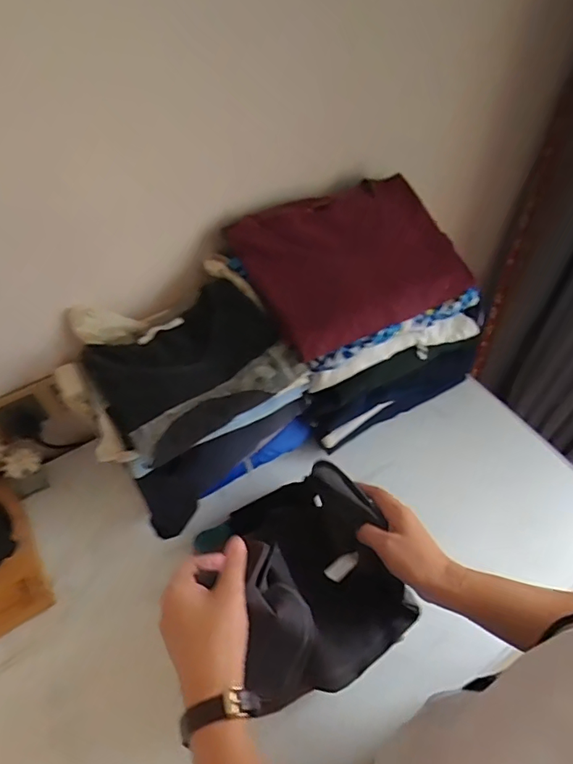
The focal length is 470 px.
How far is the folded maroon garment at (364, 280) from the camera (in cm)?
63.2
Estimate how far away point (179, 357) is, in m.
0.57
